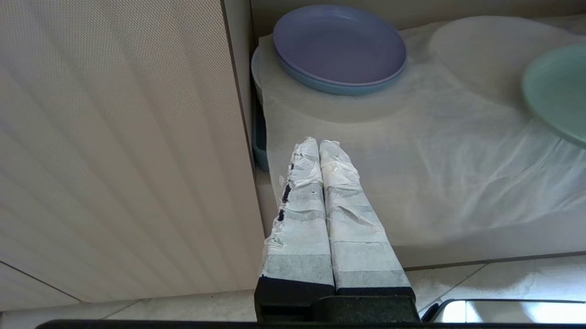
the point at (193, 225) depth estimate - 40.5 cm.
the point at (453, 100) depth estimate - 39.4 cm.
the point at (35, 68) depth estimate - 20.6 cm.
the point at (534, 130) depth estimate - 36.7 cm.
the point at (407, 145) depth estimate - 35.8 cm.
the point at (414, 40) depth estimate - 50.3 cm.
